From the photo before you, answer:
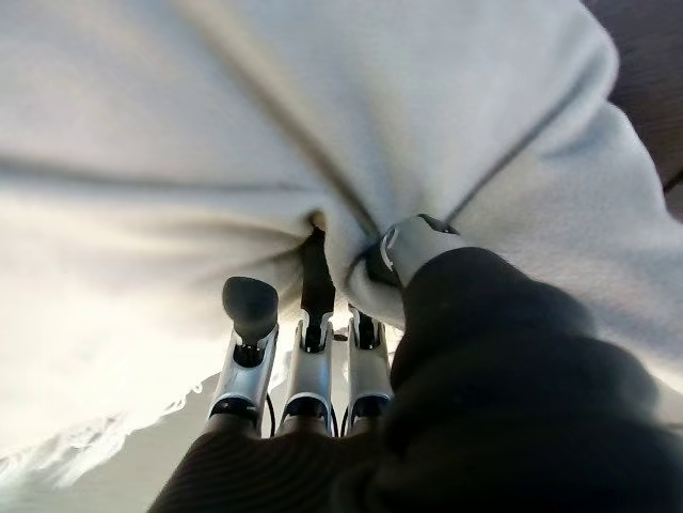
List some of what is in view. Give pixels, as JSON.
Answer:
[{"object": "cushion", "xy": [215, 128]}]

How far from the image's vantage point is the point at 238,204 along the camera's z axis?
0.115 metres

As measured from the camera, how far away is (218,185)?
113 mm
